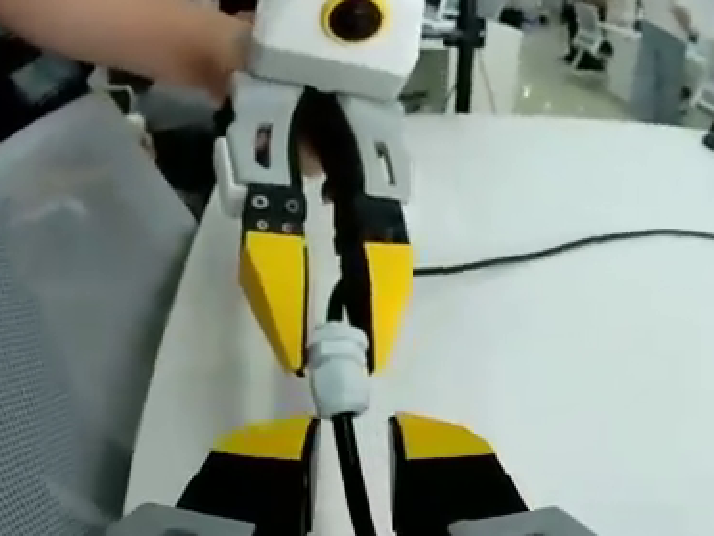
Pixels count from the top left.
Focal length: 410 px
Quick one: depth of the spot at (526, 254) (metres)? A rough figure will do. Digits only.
0.34
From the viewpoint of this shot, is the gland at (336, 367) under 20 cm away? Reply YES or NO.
YES.
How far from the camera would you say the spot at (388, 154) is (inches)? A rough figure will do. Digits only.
7
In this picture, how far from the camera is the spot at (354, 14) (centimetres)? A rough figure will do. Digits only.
15
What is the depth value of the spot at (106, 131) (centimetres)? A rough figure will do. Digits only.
29
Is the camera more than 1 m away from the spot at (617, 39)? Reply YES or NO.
YES.
